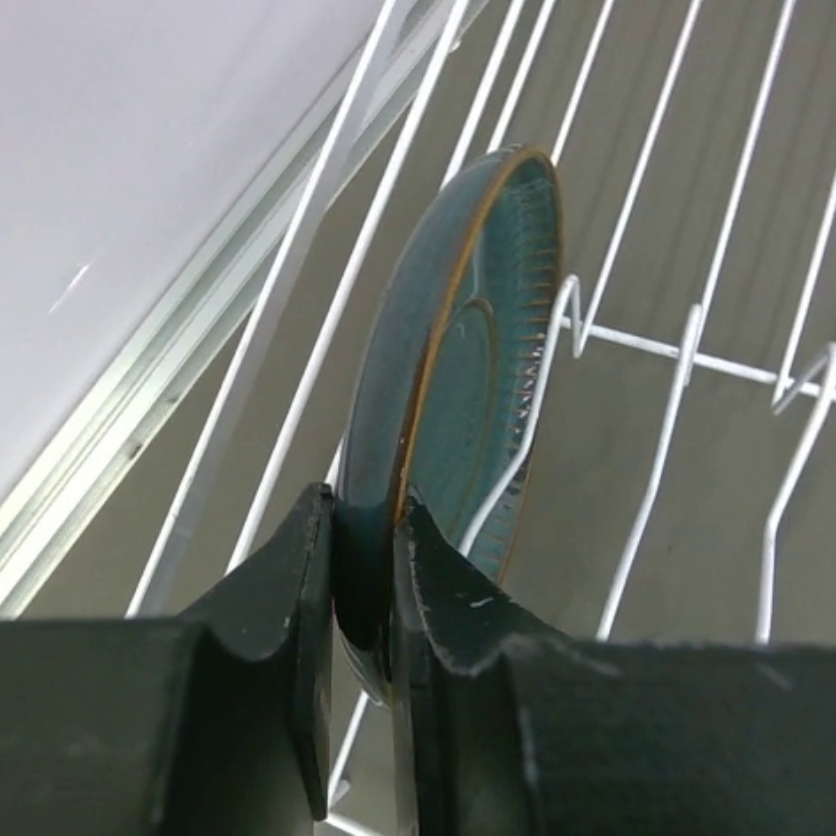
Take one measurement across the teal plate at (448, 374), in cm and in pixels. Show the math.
Physical size ≈ 10.8 cm
Opposite edges: (364, 681), (512, 147)
Size in the image = √((512 - 364)² + (681 - 147)²) = 554 px
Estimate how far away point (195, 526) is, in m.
0.258
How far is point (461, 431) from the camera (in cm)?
19.0
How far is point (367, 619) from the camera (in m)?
0.114
